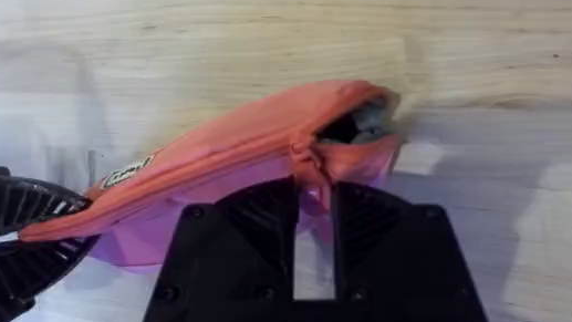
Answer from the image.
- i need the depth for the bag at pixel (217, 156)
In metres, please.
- ~0.208 m
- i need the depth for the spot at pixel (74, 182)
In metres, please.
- ~0.349 m
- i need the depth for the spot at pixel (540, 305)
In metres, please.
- ~0.231 m
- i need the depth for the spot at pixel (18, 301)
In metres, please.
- ~0.228 m
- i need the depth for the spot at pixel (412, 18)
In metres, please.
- ~0.257 m
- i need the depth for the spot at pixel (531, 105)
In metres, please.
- ~0.233 m
